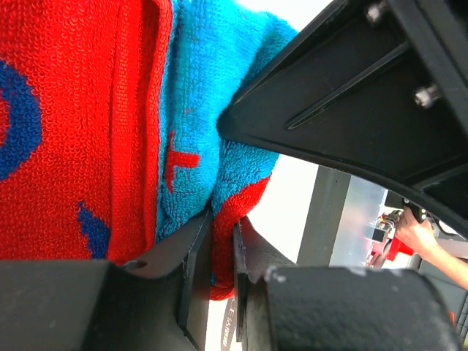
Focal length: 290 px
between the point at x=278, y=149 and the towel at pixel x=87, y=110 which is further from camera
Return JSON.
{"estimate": "point at x=278, y=149"}
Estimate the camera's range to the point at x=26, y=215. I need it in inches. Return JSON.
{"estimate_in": 3.3}
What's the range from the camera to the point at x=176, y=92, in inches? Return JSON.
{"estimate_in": 4.2}
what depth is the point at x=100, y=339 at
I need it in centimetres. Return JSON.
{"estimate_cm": 3.2}
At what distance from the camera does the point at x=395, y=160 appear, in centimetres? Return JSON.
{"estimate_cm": 9.4}
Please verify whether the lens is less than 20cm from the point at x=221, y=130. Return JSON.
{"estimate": true}
